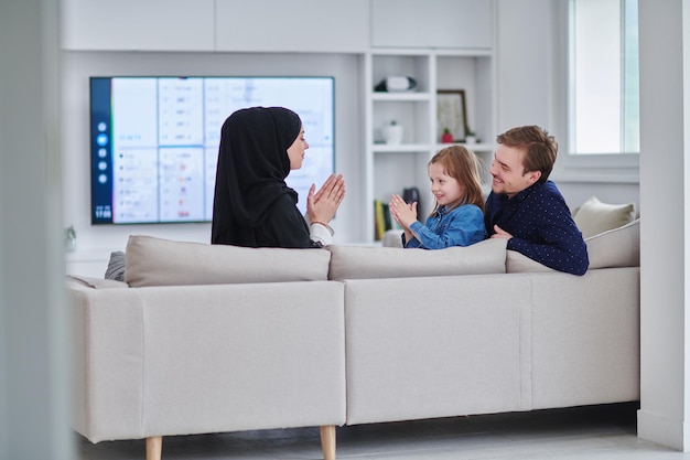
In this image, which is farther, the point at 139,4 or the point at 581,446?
the point at 139,4

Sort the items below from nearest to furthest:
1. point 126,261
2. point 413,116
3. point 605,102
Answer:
1. point 126,261
2. point 605,102
3. point 413,116

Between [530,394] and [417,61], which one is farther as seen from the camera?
[417,61]

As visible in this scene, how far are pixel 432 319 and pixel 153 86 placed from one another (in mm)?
4007

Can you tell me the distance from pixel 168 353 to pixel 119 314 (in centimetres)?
19

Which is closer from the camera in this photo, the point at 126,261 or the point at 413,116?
the point at 126,261

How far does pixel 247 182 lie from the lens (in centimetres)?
375

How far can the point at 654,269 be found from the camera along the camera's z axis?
372 cm

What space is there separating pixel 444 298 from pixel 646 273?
754 mm

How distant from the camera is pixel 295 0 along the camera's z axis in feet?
22.9

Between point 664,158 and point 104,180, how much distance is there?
4276 mm

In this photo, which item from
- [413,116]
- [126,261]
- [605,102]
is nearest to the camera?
[126,261]

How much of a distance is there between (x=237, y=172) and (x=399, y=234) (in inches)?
92.2

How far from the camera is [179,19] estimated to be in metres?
6.79

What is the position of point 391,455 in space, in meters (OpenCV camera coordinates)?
(0.16, 0.77, 3.63)

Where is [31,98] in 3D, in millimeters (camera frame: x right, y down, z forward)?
(-350, -146, 1189)

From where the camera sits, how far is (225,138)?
12.4 feet

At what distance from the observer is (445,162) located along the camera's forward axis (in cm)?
384

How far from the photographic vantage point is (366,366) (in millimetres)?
3500

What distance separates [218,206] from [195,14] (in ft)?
10.8

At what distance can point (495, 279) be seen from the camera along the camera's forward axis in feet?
11.9

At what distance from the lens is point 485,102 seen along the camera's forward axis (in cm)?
760

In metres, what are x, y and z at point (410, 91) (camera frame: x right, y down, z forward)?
(0.46, -0.97, 7.44)
